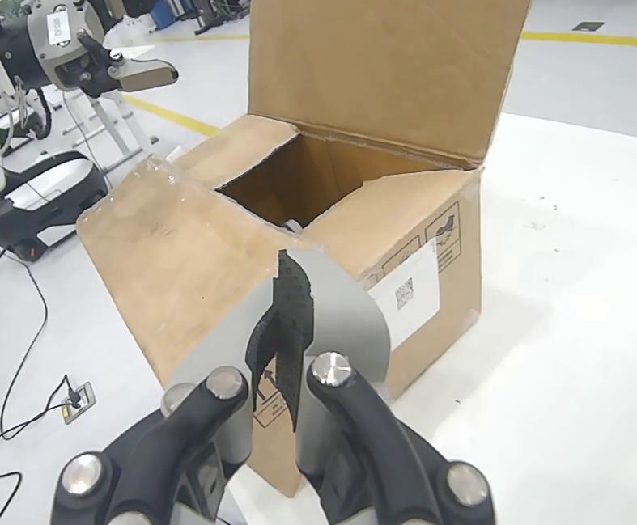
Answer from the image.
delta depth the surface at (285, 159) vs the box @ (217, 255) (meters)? 0.188
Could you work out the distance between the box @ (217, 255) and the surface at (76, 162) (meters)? 2.236
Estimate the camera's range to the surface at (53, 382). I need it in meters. 1.312
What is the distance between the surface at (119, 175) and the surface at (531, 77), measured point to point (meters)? 2.428
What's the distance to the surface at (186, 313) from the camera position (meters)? 0.238
